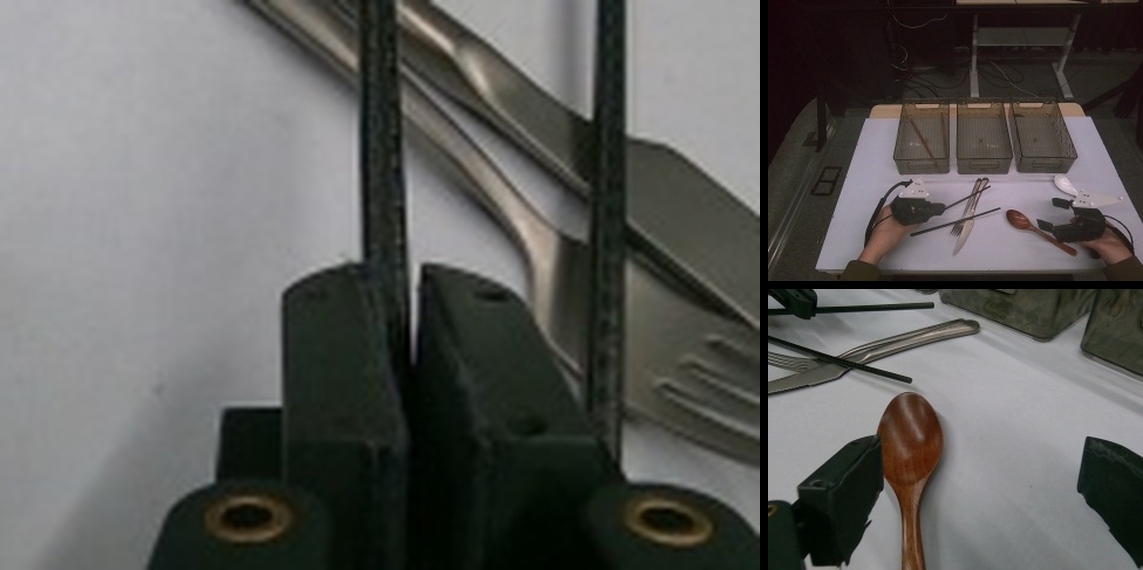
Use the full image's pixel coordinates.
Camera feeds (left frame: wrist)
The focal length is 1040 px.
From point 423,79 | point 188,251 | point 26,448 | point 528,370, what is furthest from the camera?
point 423,79

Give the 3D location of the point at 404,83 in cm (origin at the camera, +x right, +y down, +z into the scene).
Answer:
(0.4, -3.3, 16.9)

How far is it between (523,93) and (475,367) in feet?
0.319

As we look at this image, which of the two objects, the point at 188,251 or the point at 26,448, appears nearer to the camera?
the point at 26,448

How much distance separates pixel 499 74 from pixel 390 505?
110mm

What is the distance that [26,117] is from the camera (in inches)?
6.29

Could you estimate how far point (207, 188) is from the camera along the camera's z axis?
0.518 ft

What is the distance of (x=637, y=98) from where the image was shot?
0.602ft

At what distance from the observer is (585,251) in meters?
0.159

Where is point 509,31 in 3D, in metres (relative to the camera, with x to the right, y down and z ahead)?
(0.023, -0.045, 0.187)

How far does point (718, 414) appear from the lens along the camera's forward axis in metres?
0.144

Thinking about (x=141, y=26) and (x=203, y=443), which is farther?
(x=141, y=26)

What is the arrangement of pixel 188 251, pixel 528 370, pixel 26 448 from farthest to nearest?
1. pixel 188 251
2. pixel 26 448
3. pixel 528 370

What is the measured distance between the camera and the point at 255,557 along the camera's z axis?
0.214ft

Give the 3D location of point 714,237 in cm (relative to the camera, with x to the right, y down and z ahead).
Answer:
(5.1, -0.7, 16.3)

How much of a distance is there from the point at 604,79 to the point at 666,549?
0.125 metres

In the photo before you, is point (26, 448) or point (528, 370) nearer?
point (528, 370)

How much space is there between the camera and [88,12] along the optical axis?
6.84 inches

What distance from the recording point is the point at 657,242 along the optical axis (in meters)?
0.161

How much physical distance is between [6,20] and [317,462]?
0.410ft

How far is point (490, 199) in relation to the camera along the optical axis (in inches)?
6.36

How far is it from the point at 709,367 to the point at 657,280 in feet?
0.051

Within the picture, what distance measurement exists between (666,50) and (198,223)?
93mm
